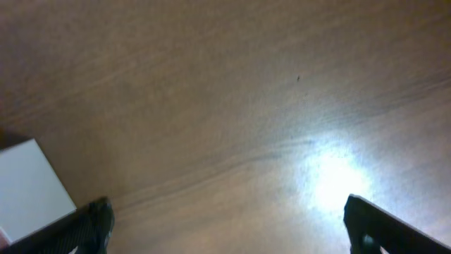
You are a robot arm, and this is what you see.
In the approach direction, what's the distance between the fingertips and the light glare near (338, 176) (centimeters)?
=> To be level with the light glare near (338, 176), the gripper must still advance 19.9 cm.
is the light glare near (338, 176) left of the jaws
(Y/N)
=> N
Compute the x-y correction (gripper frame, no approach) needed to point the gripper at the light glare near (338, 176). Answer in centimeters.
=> Aligning the claw with the light glare near (338, 176) in the end effector's frame takes 16.5 cm to the right and 13.1 cm down.
